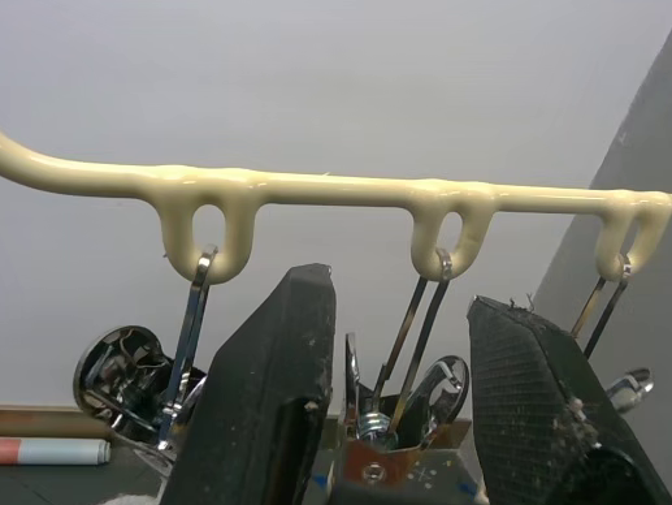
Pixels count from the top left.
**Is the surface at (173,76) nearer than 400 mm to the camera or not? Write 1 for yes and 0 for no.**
0

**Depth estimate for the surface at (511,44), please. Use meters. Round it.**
About 0.70 m from the camera.

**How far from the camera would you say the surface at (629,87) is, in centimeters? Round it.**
Maybe 76 cm.

